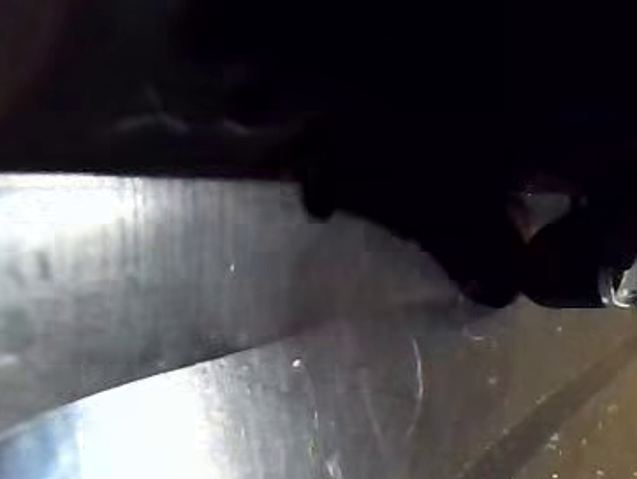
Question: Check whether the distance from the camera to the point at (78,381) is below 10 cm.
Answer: yes

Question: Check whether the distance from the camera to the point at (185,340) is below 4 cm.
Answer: no

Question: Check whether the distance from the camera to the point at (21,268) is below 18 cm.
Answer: yes

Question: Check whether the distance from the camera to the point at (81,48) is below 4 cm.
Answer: no

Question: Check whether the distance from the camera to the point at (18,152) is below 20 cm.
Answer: yes

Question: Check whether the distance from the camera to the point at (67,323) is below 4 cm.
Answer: no

